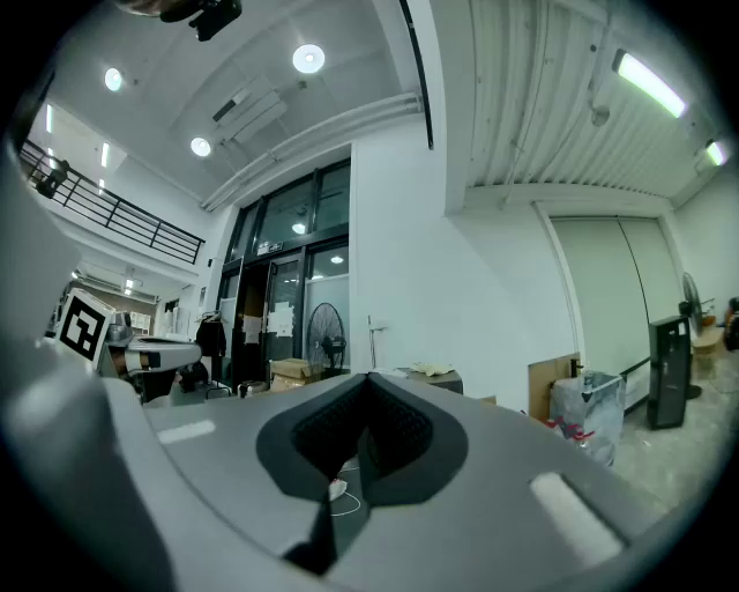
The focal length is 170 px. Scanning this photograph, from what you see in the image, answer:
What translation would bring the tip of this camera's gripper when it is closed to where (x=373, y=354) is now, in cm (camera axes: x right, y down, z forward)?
(4.5, 56.1, 152.6)

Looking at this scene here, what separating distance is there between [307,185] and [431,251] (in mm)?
2916

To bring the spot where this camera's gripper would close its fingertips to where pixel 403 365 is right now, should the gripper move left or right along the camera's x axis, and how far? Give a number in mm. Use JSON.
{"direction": "right", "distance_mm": 327}

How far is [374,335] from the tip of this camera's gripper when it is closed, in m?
1.65

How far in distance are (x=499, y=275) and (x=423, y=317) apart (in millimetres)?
855

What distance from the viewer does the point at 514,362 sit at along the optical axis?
1242 millimetres

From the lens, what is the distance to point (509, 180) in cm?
143.7

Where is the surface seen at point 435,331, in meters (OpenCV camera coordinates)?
(0.613, 0.373, 1.538)

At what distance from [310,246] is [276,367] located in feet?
5.78

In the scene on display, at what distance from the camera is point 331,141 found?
2.71 metres

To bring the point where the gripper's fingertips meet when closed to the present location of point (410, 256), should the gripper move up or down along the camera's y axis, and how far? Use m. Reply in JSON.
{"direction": "up", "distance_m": 0.417}

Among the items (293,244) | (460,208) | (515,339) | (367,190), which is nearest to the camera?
(515,339)

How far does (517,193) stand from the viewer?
1490 mm

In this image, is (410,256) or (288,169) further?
(288,169)

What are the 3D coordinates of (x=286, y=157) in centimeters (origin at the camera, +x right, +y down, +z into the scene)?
(-170.7, -275.0, 290.2)

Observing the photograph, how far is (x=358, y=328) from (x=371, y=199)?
1.62 m

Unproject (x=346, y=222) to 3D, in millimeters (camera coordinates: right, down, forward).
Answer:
(-324, -980, 2401)

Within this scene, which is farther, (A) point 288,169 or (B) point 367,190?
(A) point 288,169

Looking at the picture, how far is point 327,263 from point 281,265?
89.3 cm

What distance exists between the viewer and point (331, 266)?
251.1 centimetres

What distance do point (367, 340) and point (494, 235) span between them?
67.23 inches

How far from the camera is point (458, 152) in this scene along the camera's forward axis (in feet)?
3.44

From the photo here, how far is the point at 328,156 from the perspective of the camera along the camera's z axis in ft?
9.30

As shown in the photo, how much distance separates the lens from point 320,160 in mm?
2886

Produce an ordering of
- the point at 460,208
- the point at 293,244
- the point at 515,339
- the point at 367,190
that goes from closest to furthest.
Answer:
1. the point at 515,339
2. the point at 460,208
3. the point at 367,190
4. the point at 293,244

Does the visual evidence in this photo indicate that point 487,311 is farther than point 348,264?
No

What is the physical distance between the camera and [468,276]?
1553 millimetres
